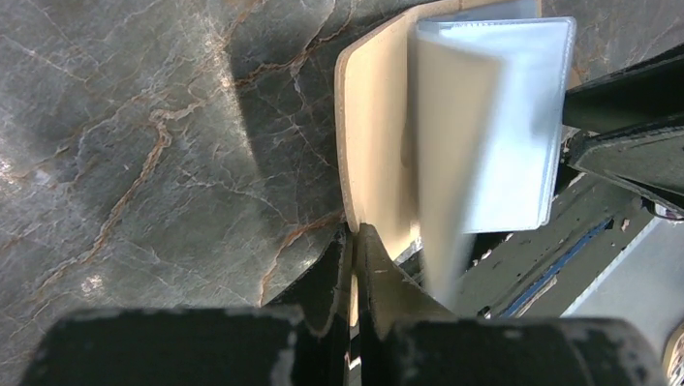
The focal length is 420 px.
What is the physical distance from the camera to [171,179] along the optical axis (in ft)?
0.45

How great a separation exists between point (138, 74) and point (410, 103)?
0.10 m

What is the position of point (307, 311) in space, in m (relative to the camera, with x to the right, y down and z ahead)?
(-0.006, 0.021, 0.077)

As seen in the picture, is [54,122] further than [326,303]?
Yes

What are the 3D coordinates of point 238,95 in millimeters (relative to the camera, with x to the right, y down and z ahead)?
(-34, -32, 140)

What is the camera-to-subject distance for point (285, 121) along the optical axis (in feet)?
0.50

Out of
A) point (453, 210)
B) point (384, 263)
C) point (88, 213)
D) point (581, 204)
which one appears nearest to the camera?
point (384, 263)

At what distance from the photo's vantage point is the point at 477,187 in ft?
0.59

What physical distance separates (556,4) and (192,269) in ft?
0.71

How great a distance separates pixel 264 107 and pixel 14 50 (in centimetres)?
6.8

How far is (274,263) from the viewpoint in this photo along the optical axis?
0.17 m

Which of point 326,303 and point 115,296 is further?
point 115,296

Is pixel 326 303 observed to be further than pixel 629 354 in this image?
Yes

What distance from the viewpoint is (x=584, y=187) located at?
0.947 ft

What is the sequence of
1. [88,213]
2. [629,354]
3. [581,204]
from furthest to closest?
[581,204] → [88,213] → [629,354]

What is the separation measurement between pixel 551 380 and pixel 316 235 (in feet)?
0.48

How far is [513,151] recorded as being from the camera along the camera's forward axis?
17.3 cm

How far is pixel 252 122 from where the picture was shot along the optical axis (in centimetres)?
14.5

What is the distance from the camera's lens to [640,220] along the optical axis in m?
0.35

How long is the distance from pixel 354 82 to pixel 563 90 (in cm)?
9.6

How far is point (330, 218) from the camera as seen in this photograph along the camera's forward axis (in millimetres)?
176

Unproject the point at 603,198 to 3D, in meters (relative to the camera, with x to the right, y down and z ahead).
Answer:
(0.197, 0.004, 0.306)
